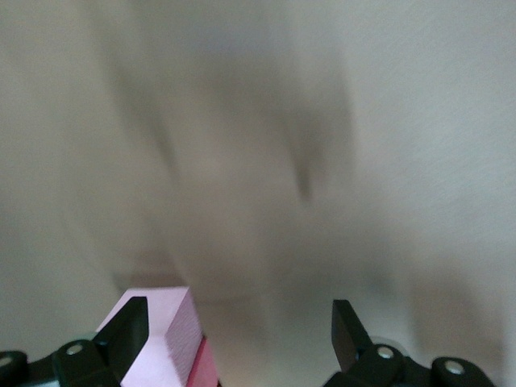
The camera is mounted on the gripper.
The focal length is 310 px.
| TCP aim correction toward the red block near (x=207, y=368) | left 1.6 in; down 4.4 in |
| forward gap from the jaw tips along the gripper's axis to the red block near (x=207, y=368) | 4.8 in |
